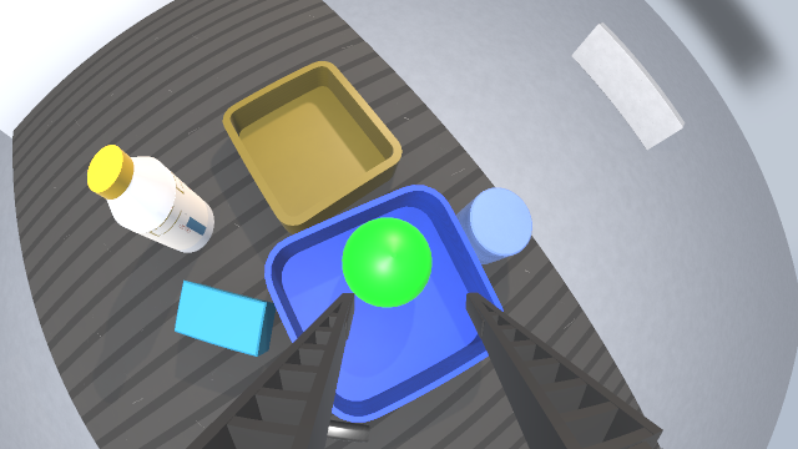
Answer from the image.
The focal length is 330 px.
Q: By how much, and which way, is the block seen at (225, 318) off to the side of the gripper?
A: left 13.0 centimetres
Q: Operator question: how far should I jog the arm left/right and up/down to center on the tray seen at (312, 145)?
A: left 8.2 centimetres; up 7.9 centimetres
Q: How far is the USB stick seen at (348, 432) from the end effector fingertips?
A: 16.2 centimetres
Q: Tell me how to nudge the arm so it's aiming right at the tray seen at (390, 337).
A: left 0.9 centimetres; down 7.9 centimetres
